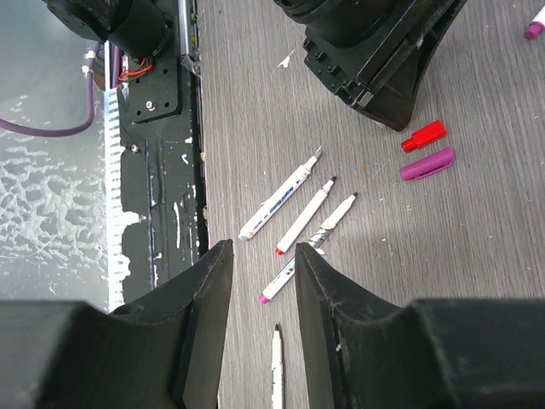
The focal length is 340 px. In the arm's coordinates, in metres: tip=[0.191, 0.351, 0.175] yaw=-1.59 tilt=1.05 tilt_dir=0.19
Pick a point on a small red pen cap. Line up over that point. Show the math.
Small red pen cap: pixel (432, 132)
Where the gripper would land: (326, 251)
Offset right in the image ≈ 0.090 m
Offset up in the image ≈ 0.094 m
Image right, in the arm's axes = (cos(yaw), sin(yaw)) = (cos(-1.59), sin(-1.59)) = (-0.019, -1.000)
Image up, in the arm's axes = (-sin(yaw), cos(yaw)) = (1.000, -0.019)
Move = offset right × image right + offset up × image up = 0.090 × (-0.019, -1.000) + 0.094 × (1.000, -0.019) = (0.092, -0.092) m
New position = tip + move = (0.191, 0.351) + (0.092, -0.092) = (0.283, 0.259) m
Length of the move = √(0.092² + (-0.092)²) = 0.130 m
Lined up to begin with (within 0.02 m)? 0.130 ≥ 0.02, so no
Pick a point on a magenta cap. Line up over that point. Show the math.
Magenta cap: pixel (439, 161)
Where the gripper would land: (326, 251)
Offset right in the image ≈ 0.095 m
Offset up in the image ≈ 0.071 m
Image right, in the arm's axes = (cos(yaw), sin(yaw)) = (cos(-1.59), sin(-1.59)) = (-0.019, -1.000)
Image up, in the arm's axes = (-sin(yaw), cos(yaw)) = (1.000, -0.019)
Move = offset right × image right + offset up × image up = 0.095 × (-0.019, -1.000) + 0.071 × (1.000, -0.019) = (0.069, -0.096) m
New position = tip + move = (0.191, 0.351) + (0.069, -0.096) = (0.260, 0.255) m
Length of the move = √(0.069² + (-0.096)²) = 0.118 m
Lined up to begin with (within 0.02 m)? 0.118 ≥ 0.02, so no
